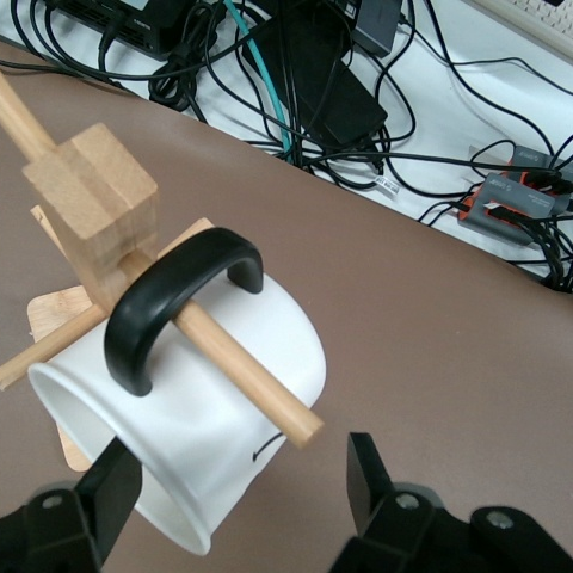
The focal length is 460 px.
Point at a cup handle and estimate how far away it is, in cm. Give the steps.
Pixel: (216, 250)
Edges: (107, 367), (246, 241)
Span in pixels = √((246 - 107)² + (367 - 241)²) = 188 px
Real span ≈ 5.8 cm
Distance from the camera = focal length · real span / span in pixels = 460 · 5.8 / 188 = 14.2 cm
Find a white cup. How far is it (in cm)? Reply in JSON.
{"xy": [198, 436], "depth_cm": 15.1}
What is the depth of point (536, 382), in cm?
53.2
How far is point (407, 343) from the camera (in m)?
0.51
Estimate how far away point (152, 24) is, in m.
0.50
